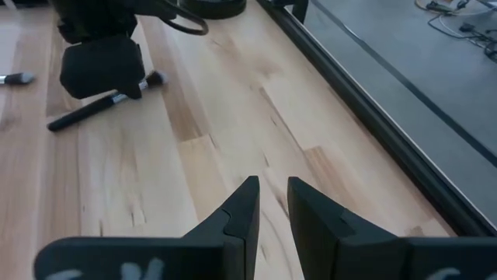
Shifting my gaze from the silver-handled fluffy brush near (21, 78) to the thin brush near (156, 78) in this shot, do my eyes move right or left?
[A] right
[B] left
[A] right
If a zoomed-in crop is centered on the thin brush near (156, 78) and I want it on the silver-handled fluffy brush near (21, 78) instead, which way do I slide the crop, right or left?
[A] left
[B] right
[A] left
